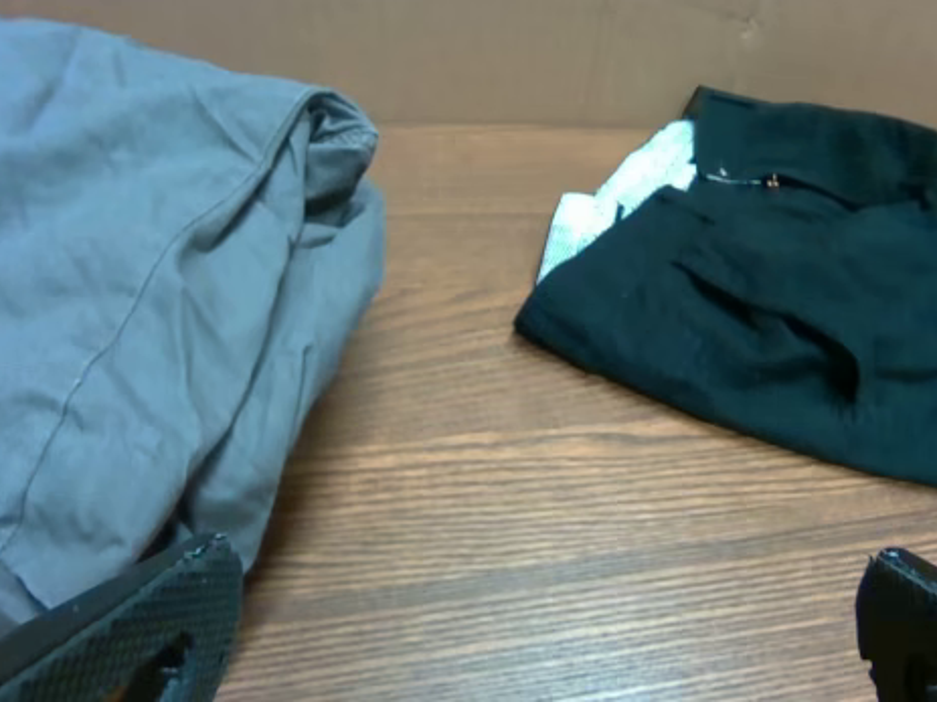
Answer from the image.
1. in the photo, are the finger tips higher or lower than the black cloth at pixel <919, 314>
Lower
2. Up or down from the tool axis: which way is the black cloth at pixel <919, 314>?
down
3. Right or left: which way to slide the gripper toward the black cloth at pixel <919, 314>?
right
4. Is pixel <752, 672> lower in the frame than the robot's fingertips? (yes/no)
Yes
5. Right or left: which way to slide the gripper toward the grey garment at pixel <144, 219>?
left
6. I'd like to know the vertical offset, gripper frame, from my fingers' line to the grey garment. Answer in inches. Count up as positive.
0.6
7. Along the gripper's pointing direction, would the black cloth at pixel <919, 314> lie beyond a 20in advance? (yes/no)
No
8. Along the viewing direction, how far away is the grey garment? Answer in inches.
8.1
